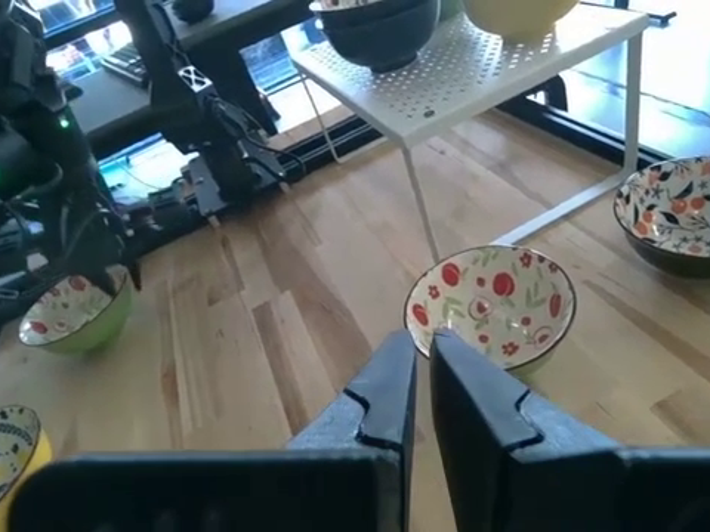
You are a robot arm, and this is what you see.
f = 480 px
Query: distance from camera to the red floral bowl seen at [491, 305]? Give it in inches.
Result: The distance between the lens and the red floral bowl seen at [491, 305] is 15.4 in.
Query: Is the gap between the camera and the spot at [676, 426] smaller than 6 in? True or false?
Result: false
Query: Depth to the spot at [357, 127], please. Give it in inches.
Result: Seen from the camera, the spot at [357, 127] lies at a depth of 28.6 in.
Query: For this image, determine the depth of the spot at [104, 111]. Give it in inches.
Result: The range from the camera to the spot at [104, 111] is 41.8 in.
